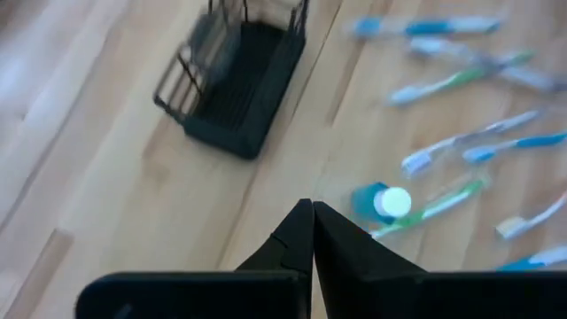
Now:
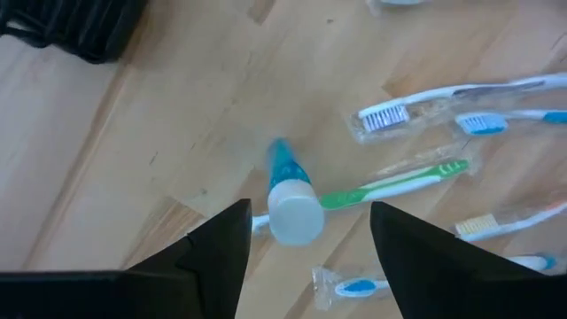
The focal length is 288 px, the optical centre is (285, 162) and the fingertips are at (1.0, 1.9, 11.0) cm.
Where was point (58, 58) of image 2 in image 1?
[222, 165]
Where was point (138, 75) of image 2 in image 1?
[266, 169]
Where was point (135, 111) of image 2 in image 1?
[268, 187]
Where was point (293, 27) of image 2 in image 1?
[349, 125]
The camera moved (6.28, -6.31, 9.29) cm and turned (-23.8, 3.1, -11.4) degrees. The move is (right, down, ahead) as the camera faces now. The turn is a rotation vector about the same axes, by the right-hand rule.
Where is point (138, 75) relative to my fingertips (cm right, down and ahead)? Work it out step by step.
Same point in image 1: (266, 169)
Lens distortion: small
Corrected for the turn = (266, 169) rotated by (23.8, -3.1, 11.4) degrees = (260, 38)
Parallax in x = 260 − 138 = 122 px
Pixels from centre = 260 − 285 = -25 px
Depth = (focal length × move right − pixels from centre × move ahead) / parallax = (288 × 6.28 − (-25) × 9.29) / 122 = (1808.64 − (-232.25)) / 122 = 2040.89 / 122 = 16.7 cm
Right of the camera = (x − centre x) × depth / focal length = (138 − 285) × 16.7 / 288 = -8.5 cm
Down from the camera = (y − centre y) × depth / focal length = (75 − 162) × 16.7 / 288 = -5.0 cm
Offset = (right, down, depth) − fingertips = (-8.5, -5.0, 16.7) − (1.0, 1.9, 11.0) = (-9.5, -6.9, 5.7) cm
Between the fingers? no
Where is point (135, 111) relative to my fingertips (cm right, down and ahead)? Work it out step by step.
Same point in image 1: (268, 187)
Lens distortion: small
Corrected for the turn = (268, 187) rotated by (23.8, -3.1, 11.4) degrees = (258, 58)
Parallax in x = 258 − 135 = 123 px
Pixels from centre = 258 − 285 = -27 px
Depth = (focal length × move right − pixels from centre × move ahead) / parallax = (288 × 6.28 − (-27) × 9.29) / 123 = (1808.64 − (-250.83)) / 123 = 2059.47 / 123 = 16.7 cm
Right of the camera = (x − centre x) × depth / focal length = (135 − 285) × 16.7 / 288 = -8.7 cm
Down from the camera = (y − centre y) × depth / focal length = (111 − 162) × 16.7 / 288 = -3.0 cm
Offset = (right, down, depth) − fingertips = (-8.7, -3.0, 16.7) − (1.0, 1.9, 11.0) = (-9.7, -4.9, 5.7) cm
Between the fingers? no
